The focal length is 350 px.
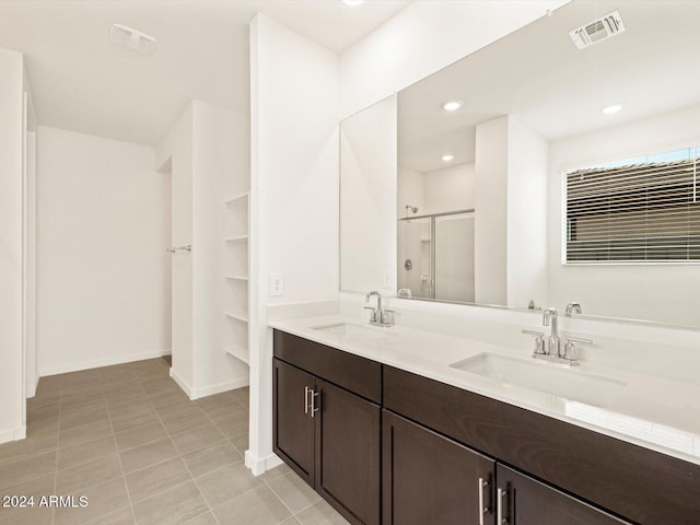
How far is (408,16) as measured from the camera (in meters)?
1.91

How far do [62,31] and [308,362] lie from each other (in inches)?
99.0

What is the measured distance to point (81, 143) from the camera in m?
3.83

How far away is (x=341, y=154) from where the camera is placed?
2.37 meters

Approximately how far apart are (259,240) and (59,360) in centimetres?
332

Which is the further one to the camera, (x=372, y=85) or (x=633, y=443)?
(x=372, y=85)

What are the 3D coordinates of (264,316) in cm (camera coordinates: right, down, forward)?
(-50, 31, 202)

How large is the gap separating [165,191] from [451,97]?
3842mm

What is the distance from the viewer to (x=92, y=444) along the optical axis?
7.64 ft

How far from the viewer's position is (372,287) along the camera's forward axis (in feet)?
7.16

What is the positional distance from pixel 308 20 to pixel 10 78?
82.1 inches

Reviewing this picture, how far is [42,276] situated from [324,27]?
12.4ft

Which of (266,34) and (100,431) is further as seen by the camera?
(100,431)

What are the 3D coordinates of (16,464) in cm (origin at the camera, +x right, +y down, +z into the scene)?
(-202, 122, 212)

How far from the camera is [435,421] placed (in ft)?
3.81

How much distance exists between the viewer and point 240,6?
76.0 inches

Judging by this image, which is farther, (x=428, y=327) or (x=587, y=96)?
(x=428, y=327)

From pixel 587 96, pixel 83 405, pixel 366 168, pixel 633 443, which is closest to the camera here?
pixel 633 443

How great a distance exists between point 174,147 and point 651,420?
4.01 meters

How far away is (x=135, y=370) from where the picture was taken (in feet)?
12.6

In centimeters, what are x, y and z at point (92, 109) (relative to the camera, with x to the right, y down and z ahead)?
(-239, -141, 324)

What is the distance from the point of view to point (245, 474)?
79.5 inches

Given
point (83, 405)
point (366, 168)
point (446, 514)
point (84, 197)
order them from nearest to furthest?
point (446, 514) < point (366, 168) < point (83, 405) < point (84, 197)
